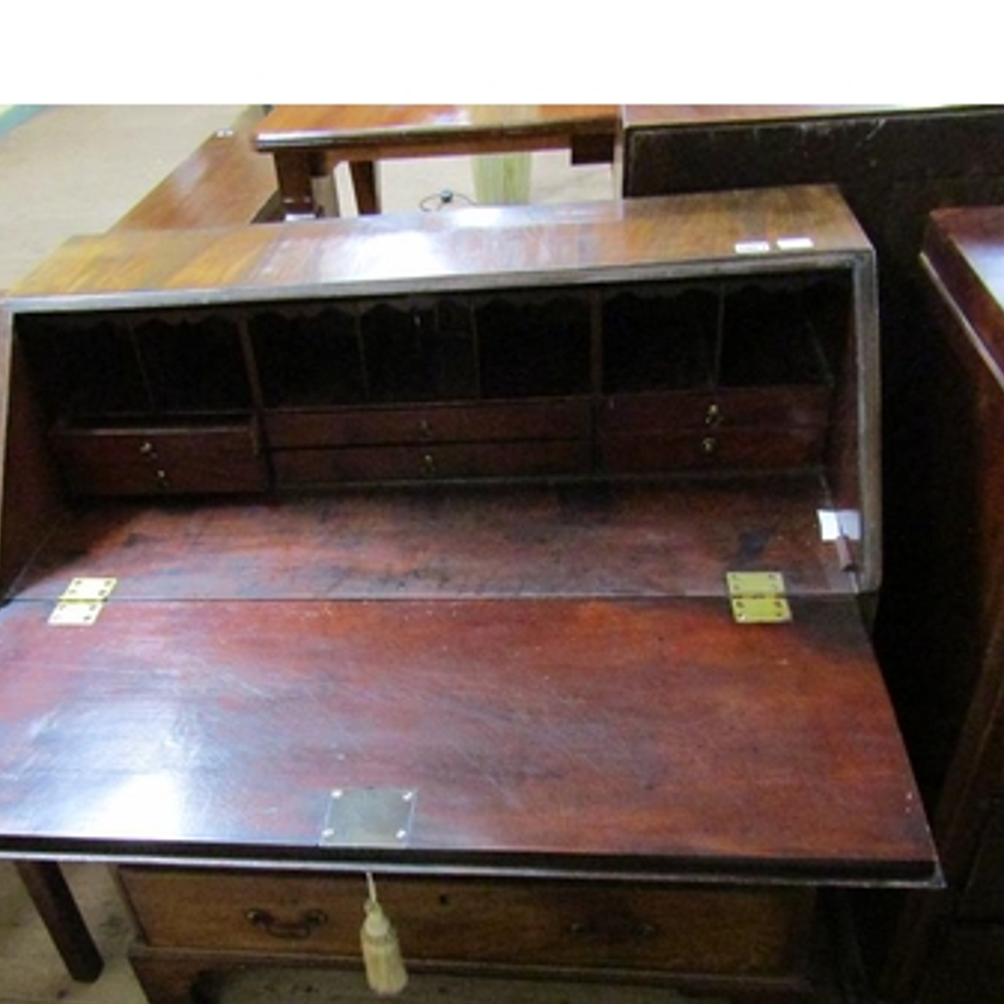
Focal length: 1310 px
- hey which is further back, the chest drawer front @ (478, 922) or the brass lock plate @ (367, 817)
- Ranking the chest drawer front @ (478, 922) and the brass lock plate @ (367, 817) by depth, the farther comes out as the chest drawer front.
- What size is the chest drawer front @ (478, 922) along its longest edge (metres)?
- Judging from the image, the chest drawer front @ (478, 922) is about 0.75 m long.
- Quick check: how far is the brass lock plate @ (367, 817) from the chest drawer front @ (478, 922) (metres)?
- Measured point to point, the brass lock plate @ (367, 817) and the chest drawer front @ (478, 922) are 0.35 m apart.
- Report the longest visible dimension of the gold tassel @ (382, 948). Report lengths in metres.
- Measured along its longest side, the gold tassel @ (382, 948) is about 0.13 m.
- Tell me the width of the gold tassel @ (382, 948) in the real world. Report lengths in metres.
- Edge to edge, the gold tassel @ (382, 948) spans 0.04 m.
